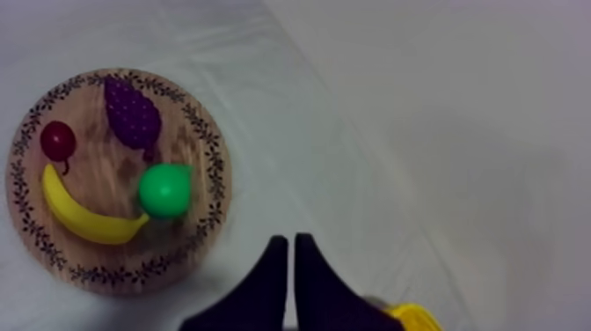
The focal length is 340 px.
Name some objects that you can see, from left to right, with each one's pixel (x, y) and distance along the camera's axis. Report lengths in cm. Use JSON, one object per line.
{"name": "red toy cherry", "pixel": [58, 142], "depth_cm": 32.3}
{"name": "yellow toy banana", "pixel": [96, 228], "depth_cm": 32.5}
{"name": "round wooden board", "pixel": [104, 175], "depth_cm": 37.6}
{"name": "purple toy grapes", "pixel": [133, 118], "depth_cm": 37.3}
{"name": "green toy fruit", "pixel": [164, 189], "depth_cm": 35.7}

